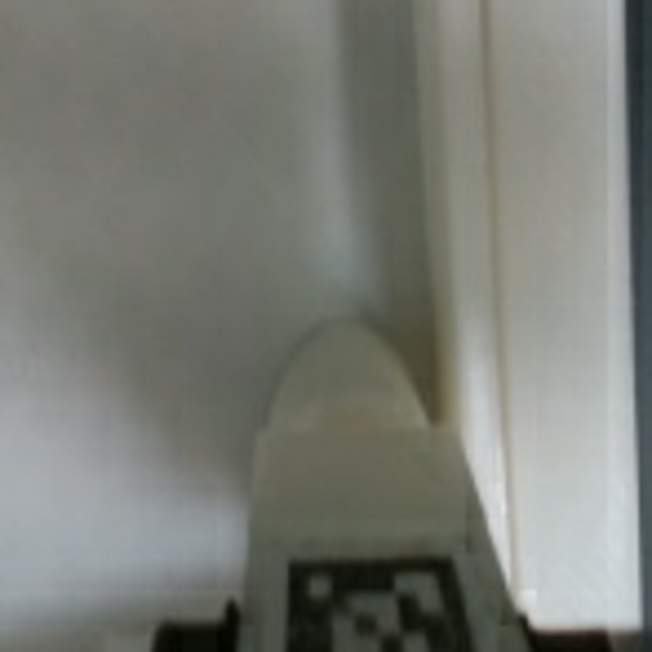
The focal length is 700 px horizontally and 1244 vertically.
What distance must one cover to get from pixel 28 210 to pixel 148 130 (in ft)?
0.08

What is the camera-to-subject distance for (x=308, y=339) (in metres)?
0.13

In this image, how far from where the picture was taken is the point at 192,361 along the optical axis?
13.4 centimetres

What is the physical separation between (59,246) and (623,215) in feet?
0.32

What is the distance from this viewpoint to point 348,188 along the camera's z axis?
13.0cm

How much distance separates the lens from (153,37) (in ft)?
0.41

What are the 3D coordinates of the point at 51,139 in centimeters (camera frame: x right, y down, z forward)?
(-5.0, -1.9, 12.8)

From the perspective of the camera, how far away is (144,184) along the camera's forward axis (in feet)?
0.42

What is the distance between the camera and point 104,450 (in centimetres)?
13.6

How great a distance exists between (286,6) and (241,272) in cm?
2.9

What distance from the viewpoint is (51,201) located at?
12.9 centimetres

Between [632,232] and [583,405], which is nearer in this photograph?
[583,405]

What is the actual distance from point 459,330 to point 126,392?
6.4 centimetres

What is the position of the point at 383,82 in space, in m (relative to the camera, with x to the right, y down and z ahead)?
(0.011, -0.025, 0.128)

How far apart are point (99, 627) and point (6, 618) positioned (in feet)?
0.06

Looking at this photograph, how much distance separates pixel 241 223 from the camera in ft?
0.43

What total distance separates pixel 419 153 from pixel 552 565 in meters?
0.05

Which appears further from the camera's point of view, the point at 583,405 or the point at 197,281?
the point at 197,281

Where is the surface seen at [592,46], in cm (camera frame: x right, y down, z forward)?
(3.9, -2.3, 10.3)

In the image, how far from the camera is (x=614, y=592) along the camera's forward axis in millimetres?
115

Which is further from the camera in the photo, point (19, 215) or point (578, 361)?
point (19, 215)
